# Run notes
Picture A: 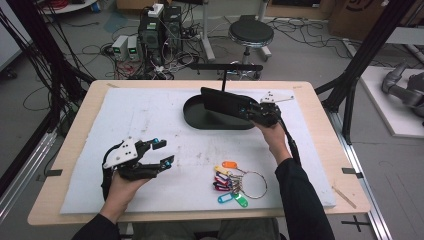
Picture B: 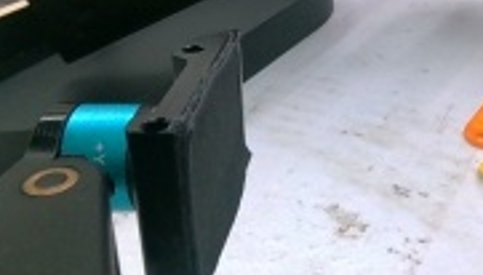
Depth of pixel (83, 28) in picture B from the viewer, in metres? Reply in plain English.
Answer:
Pixel (83, 28) in picture B is at a depth of 0.351 m.
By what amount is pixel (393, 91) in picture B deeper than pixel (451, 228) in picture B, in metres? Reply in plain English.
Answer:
Depth-wise, pixel (393, 91) in picture B exceeds pixel (451, 228) in picture B by 0.088 m.
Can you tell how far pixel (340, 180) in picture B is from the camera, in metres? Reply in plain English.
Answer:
The range from the camera to pixel (340, 180) in picture B is 0.267 m.
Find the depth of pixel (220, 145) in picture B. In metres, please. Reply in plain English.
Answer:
By my estimate, pixel (220, 145) in picture B is 0.096 m from the camera.
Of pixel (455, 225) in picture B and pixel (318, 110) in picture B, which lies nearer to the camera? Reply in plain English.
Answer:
Comparing how far pixel (455, 225) in picture B and pixel (318, 110) in picture B are from the camera, the nearer is pixel (455, 225) in picture B.
